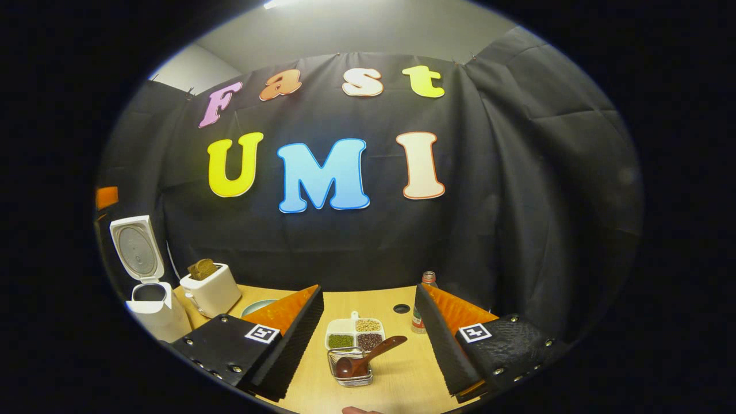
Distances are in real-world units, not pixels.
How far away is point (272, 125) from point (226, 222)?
20.10 inches

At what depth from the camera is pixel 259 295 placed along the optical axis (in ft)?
1.806

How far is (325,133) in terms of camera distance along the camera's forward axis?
25.54 inches

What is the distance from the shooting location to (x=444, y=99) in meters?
0.671

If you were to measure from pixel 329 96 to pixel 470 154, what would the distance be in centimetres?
66.5

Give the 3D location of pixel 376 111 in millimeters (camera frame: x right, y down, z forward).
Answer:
(32, -467, 661)

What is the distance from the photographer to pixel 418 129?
2.207 ft

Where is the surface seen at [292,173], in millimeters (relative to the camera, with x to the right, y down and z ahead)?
(-289, -158, 643)

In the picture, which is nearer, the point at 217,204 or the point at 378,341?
the point at 378,341

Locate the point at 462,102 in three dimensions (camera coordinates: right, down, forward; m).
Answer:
(0.449, -0.593, 0.654)

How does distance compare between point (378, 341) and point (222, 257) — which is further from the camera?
point (222, 257)

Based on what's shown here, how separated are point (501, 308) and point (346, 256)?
0.719m

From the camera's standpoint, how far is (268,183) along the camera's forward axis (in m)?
0.636

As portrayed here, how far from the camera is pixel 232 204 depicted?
621 millimetres

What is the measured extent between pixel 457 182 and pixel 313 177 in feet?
1.880

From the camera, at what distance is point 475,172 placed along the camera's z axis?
0.649m

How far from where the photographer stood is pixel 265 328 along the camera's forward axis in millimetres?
63

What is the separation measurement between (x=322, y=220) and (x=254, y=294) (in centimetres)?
44.9

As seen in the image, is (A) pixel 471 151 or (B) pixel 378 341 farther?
(A) pixel 471 151

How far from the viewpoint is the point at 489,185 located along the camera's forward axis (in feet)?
2.056

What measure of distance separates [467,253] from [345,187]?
1.861 feet
